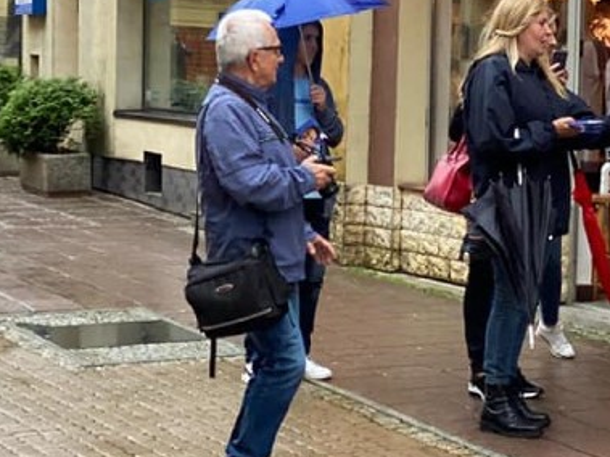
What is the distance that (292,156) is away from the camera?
6534 mm

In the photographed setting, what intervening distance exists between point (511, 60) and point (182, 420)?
2.21m

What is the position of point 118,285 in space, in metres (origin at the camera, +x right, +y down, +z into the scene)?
(-1.27, 0.39, 12.29)

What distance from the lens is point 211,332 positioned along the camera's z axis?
6.35 metres

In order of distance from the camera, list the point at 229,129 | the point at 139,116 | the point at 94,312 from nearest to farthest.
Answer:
1. the point at 229,129
2. the point at 94,312
3. the point at 139,116

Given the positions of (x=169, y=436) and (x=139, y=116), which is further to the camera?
(x=139, y=116)

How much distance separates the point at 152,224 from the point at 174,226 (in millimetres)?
230

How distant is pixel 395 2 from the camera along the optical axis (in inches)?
504

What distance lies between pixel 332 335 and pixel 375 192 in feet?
9.19

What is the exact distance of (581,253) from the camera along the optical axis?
11311mm

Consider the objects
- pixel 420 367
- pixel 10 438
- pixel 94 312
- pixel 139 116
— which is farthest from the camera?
pixel 139 116

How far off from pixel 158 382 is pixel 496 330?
206cm

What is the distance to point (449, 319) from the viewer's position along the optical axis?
1093 centimetres

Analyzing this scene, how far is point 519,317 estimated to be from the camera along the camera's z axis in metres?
7.64

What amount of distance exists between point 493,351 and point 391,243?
5.15 m

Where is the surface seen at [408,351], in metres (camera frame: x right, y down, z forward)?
(0.57, 0.68, 9.82)

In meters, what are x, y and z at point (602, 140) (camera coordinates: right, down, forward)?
(1.26, -0.37, 7.47)

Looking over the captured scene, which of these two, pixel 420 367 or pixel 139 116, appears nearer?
pixel 420 367

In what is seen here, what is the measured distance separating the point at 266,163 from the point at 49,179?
12211 mm

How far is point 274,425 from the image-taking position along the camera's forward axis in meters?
6.61

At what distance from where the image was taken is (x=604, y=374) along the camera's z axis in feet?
30.0

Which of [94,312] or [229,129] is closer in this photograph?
[229,129]

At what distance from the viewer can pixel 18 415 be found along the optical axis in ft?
27.0
